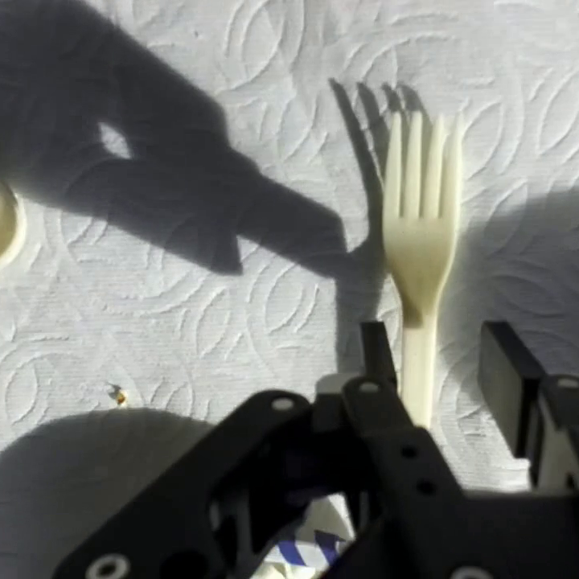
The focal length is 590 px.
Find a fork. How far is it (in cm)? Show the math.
Location: (420, 191)
Opposite edges: (388, 267), (448, 272)
Apparent size = sqrt((448 - 388)**2 + (272 - 267)**2) = 60 px
Physical size ~ 2.0 cm
Distance from the camera = focal length * physical size / apparent size = 590 * 2.0 / 60 = 19.7 cm
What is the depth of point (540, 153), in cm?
18.6
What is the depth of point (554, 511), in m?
0.093
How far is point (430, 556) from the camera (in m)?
0.073
